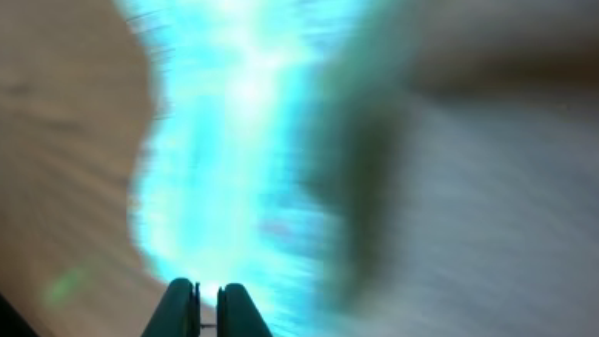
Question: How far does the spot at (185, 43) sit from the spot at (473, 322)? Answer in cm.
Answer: About 10.5 cm, straight-line.

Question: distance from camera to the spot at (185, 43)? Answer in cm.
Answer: It's 13.6 cm away.

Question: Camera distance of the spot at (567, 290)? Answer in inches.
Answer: I'd estimate 4.8 in.

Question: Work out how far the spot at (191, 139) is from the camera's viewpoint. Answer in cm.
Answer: Its depth is about 14.9 cm.

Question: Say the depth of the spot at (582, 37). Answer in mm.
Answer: I'd say 98 mm.

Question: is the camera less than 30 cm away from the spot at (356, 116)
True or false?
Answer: True

